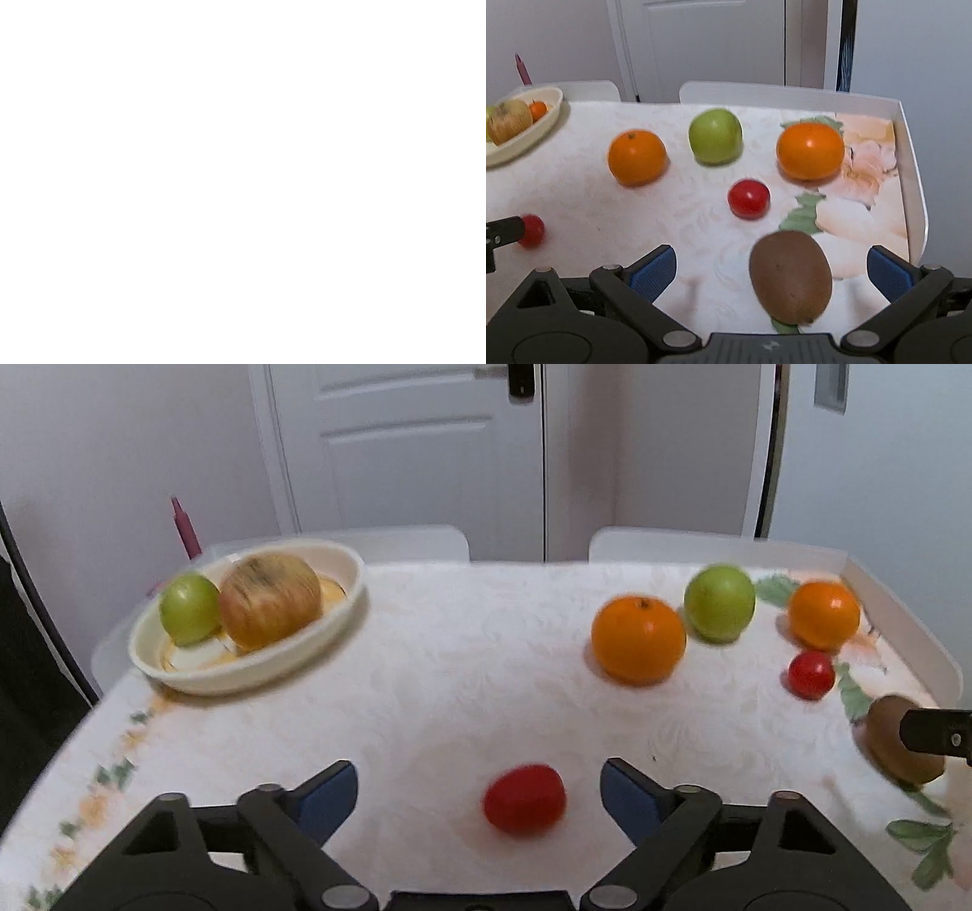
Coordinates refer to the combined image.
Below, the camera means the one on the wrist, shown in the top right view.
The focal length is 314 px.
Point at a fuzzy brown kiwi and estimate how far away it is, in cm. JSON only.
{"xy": [790, 281], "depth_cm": 17.4}
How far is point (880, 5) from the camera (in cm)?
33.4
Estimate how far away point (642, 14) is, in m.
1.196
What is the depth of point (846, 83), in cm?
41.6
